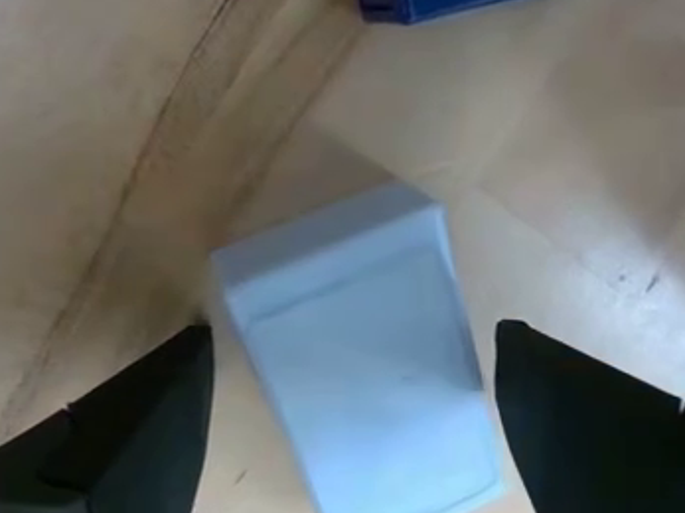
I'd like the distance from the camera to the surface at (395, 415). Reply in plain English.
I'd say 10.6 centimetres.
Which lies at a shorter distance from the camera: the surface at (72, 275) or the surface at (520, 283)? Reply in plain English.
The surface at (72, 275), by the look of it.
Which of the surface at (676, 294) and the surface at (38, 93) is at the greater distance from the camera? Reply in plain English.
The surface at (676, 294) is more distant.
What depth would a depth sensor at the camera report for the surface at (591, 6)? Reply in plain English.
I'd say 10.6 centimetres.
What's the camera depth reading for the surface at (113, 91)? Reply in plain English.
The camera is 8.8 centimetres from the surface at (113, 91).
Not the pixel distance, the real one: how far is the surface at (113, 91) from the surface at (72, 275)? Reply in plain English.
Looks like 2.9 centimetres.
